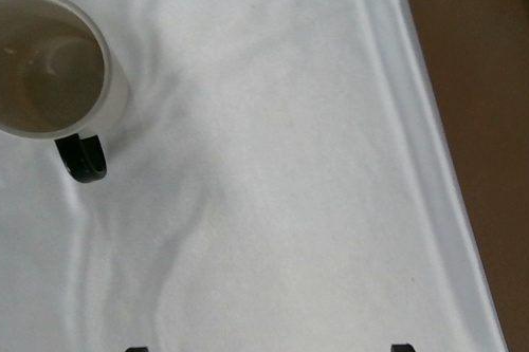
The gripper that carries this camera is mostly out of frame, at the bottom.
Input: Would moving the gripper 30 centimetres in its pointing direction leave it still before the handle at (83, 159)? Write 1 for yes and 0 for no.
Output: 0
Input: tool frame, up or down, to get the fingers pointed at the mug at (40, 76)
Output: up
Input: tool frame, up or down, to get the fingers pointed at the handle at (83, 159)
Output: up
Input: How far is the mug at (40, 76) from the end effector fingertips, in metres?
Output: 0.305
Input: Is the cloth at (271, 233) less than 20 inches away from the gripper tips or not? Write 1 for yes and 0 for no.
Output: 1
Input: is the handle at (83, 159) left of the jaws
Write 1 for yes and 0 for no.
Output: 1
